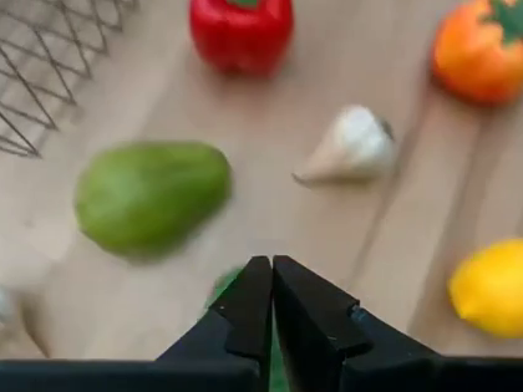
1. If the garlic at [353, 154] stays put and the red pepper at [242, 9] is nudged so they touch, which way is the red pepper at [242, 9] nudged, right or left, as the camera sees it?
Right.
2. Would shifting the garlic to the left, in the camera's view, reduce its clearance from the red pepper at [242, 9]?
Yes.
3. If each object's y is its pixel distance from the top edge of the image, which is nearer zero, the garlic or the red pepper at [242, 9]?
The red pepper.
